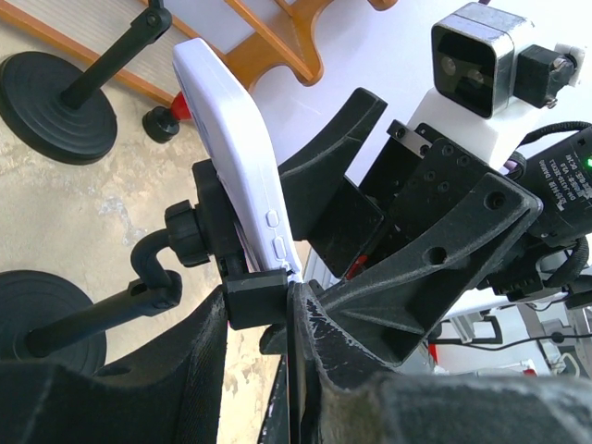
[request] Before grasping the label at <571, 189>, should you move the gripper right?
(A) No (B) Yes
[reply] B
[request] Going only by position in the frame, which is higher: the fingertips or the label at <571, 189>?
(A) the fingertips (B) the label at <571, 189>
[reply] B
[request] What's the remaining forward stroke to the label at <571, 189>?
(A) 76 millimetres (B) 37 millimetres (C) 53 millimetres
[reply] A
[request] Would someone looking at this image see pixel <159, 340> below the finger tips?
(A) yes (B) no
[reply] A
